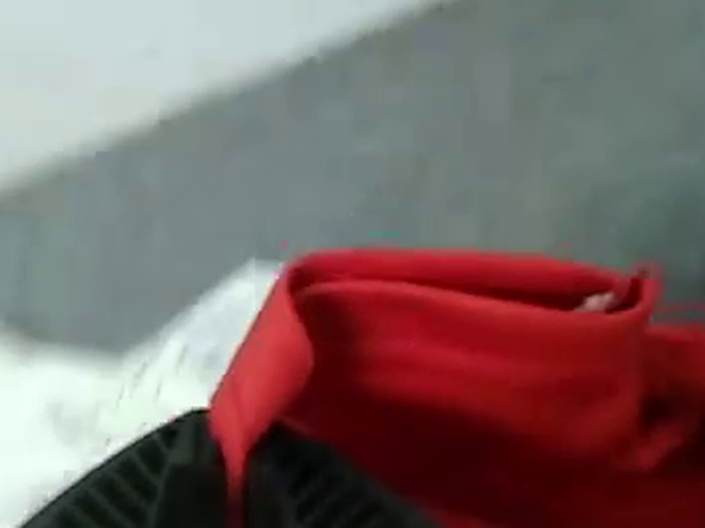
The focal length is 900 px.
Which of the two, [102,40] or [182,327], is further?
[102,40]

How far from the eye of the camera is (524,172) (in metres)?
0.402

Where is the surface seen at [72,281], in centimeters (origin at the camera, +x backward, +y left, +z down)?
(-44.6, 14.2, 0.9)

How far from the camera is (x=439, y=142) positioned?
16.65 inches

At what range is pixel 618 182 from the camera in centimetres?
38.6

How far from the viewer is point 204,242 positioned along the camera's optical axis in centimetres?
43.5

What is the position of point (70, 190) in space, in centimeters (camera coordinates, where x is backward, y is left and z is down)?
(-47.5, 15.2, -4.0)

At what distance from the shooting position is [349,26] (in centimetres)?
47.3

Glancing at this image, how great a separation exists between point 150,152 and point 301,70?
91 mm

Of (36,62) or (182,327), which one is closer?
(182,327)

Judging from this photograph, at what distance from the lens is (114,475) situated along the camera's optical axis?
0.371 feet

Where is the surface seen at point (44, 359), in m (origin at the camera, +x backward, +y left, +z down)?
(-0.427, 0.150, 0.046)

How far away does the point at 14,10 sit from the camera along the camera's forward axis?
0.431 m

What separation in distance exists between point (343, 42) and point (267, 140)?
0.219 feet

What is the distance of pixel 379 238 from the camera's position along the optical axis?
408 mm

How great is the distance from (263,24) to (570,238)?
200mm

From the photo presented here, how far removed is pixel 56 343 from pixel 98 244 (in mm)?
56

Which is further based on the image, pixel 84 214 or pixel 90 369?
pixel 84 214

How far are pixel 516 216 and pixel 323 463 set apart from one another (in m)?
0.287

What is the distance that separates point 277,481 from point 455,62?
14.00 inches

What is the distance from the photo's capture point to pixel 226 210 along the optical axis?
439mm
